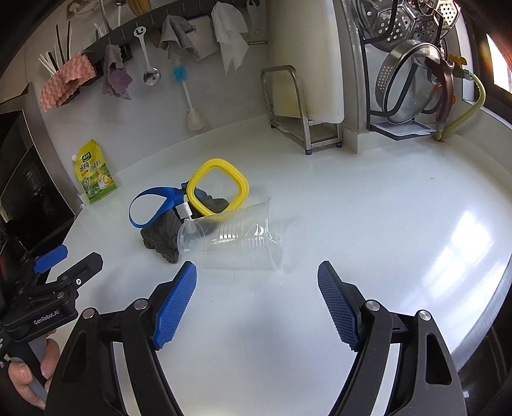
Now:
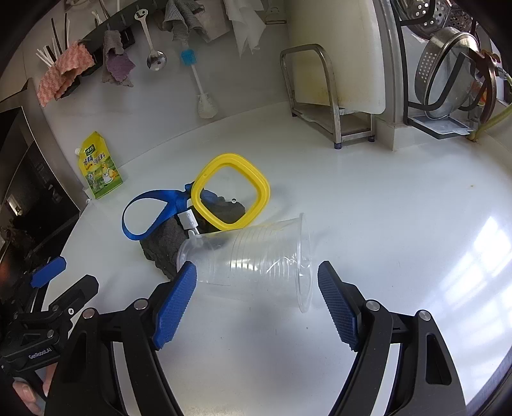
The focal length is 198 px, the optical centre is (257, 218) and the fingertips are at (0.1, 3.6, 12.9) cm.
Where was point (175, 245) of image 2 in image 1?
[174, 231]
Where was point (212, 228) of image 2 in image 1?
[203, 216]
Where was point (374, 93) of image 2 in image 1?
[334, 106]
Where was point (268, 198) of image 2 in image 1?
[247, 192]
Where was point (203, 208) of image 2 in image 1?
[196, 201]
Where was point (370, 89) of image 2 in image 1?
[331, 103]
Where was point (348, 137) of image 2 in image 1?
[318, 144]
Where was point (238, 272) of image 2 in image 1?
[225, 250]
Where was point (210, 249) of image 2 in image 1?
[202, 235]
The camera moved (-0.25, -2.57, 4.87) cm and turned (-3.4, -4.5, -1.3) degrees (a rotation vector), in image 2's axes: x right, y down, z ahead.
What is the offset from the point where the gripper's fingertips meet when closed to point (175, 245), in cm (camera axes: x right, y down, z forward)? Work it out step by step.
In image 1: (174, 231)
Lens distortion: small
Corrected for the turn = (174, 231) rotated by (3.4, 4.5, 1.3) degrees = (192, 217)
Shift in y = 217 − 245 = -28 px
Pixels from centre = 217 − 218 = -1 px
Depth = (focal length × move down − pixels from centre × move ahead) ÷ shift = (198 × (-2.57) − (-1) × 4.87) ÷ (-28) = (-508.86 − (-4.87)) ÷ (-28) = -503.99 ÷ (-28) = 18.0 cm
Right of the camera ≈ -7.9 cm
Down from the camera ≈ 2.7 cm
From the fingertips = (right, down, depth) − fingertips = (-7.9, 2.7, 18.0) − (0.1, 3.6, 12.9) = (-8.0, -0.9, 5.1) cm
Between the fingers? no
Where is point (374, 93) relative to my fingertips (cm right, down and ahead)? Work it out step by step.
In image 1: (334, 106)
Lens distortion: too large to triangulate
Depth by eye ≈ 15.6 cm
Right of the camera ≈ 12.9 cm
Down from the camera ≈ -13.7 cm
From the fingertips = (right, down, depth) − fingertips = (12.9, -13.7, 15.6) − (0.1, 3.6, 12.9) = (12.8, -17.3, 2.7) cm
Between the fingers? no
